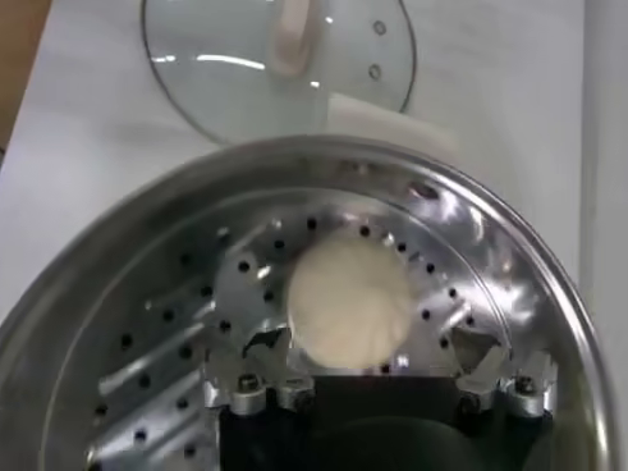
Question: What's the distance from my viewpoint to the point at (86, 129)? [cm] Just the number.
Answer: 39.5

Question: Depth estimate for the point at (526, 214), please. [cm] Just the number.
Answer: 46.3

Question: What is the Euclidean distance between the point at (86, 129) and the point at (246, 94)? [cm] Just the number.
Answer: 14.6

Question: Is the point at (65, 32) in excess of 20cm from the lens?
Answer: yes

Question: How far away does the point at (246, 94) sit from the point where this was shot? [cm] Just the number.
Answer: 42.4

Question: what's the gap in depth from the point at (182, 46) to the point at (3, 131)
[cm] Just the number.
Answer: 61.9

